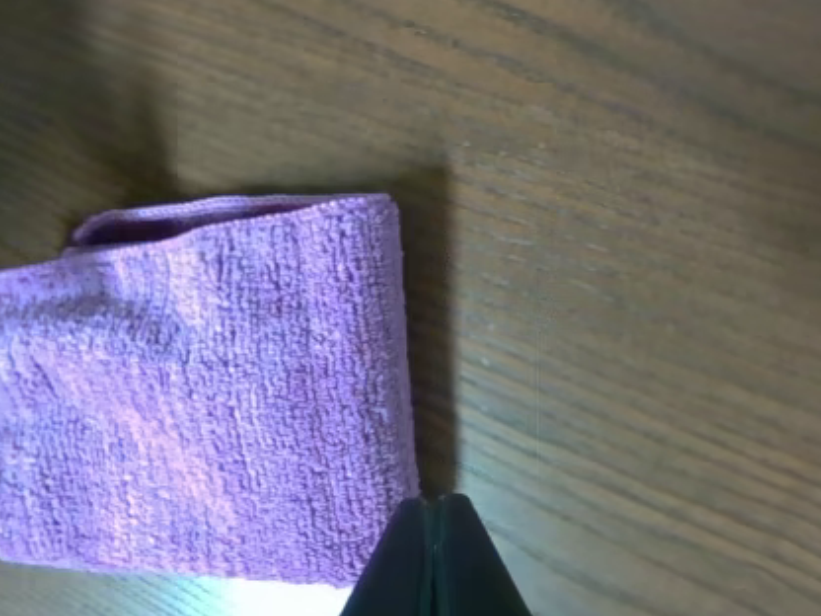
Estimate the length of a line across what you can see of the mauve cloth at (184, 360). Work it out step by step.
Actual span ≈ 12.5 cm
Endpoints: (174, 207), (199, 573)
Span in the image = √((199 - 174)² + (573 - 207)²) = 367 px
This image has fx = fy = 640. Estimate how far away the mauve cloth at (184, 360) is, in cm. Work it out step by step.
Distance = focal length · actual span / span in the image = 640 · 12.5 / 367 = 21.8 cm
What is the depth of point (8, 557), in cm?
22.9
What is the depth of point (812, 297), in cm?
18.3
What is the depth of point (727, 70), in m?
0.185
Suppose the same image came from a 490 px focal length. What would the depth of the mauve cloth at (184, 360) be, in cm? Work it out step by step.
Distance = focal length · actual span / span in the image = 490 · 12.5 / 367 = 16.7 cm
